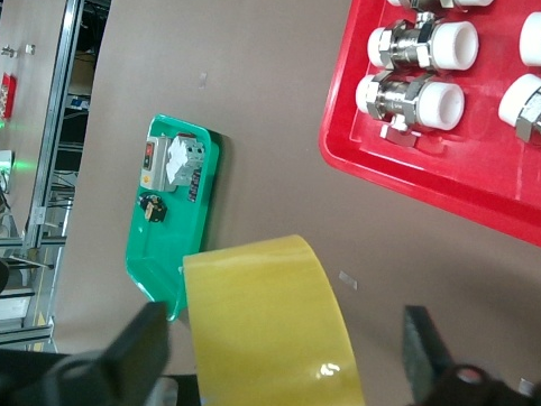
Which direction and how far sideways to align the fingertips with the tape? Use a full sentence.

The sideways correction needed to align the end effector with the tape is 0.4 cm left.

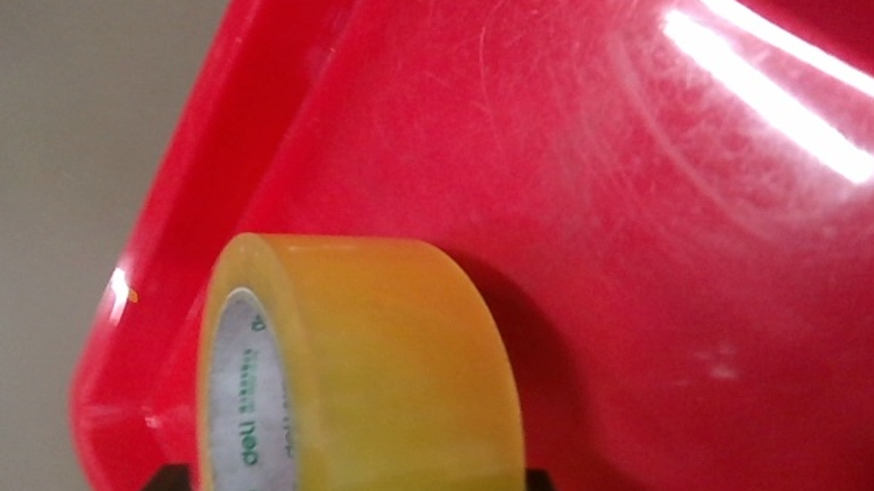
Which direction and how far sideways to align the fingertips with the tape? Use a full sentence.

The sideways correction needed to align the end effector with the tape is 0.7 cm right.

